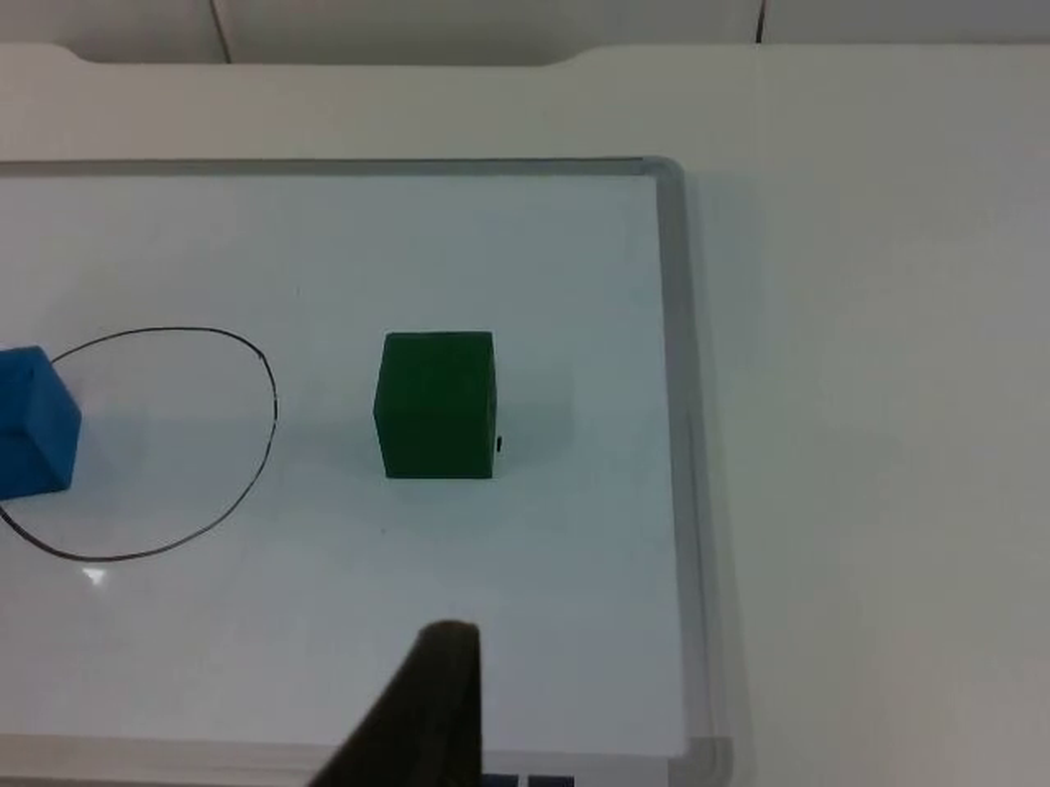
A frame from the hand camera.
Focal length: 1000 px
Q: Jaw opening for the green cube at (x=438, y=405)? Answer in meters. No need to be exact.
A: 0.05 meters, roughly.
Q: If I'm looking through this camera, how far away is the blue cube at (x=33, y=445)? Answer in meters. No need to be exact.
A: Maybe 0.43 meters.
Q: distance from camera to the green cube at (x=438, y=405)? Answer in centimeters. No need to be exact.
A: Roughly 42 centimeters from the viewpoint.
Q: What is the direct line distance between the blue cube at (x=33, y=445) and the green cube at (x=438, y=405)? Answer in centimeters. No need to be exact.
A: It's about 18 centimeters.
